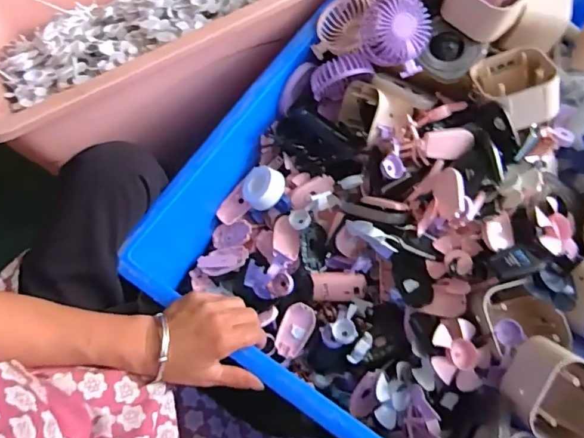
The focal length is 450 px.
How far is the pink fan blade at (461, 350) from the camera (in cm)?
50.4
